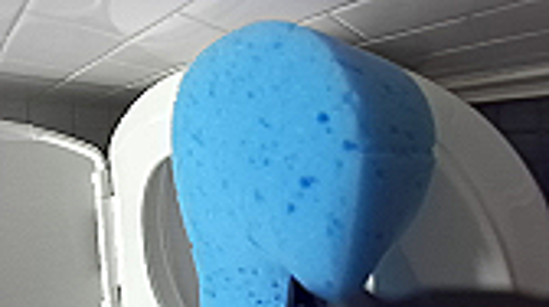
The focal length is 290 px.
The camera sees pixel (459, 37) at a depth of 0.264 metres.
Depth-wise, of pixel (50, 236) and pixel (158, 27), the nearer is pixel (158, 27).
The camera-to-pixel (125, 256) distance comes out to 0.405 metres.
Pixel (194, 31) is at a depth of 0.251 metres.
